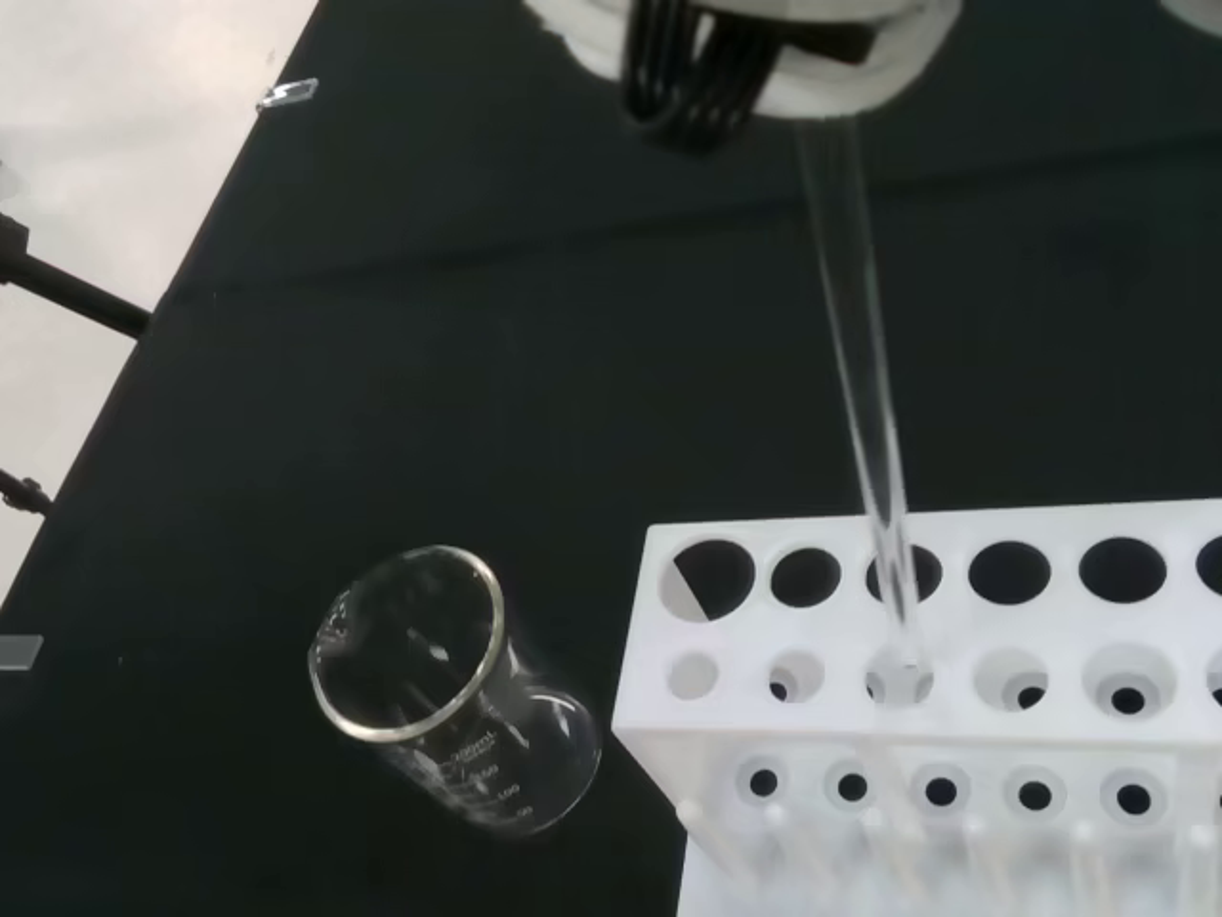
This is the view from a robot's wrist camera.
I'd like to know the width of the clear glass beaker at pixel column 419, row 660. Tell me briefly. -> 5.6 cm or so.
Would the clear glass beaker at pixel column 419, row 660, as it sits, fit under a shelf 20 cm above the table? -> yes
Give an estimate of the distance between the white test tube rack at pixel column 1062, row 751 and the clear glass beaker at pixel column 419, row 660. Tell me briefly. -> ~21.9 cm
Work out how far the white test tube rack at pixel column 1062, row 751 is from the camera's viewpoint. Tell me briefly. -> Roughly 30.0 cm.
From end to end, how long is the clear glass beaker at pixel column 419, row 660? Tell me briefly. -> 11.3 cm or so.
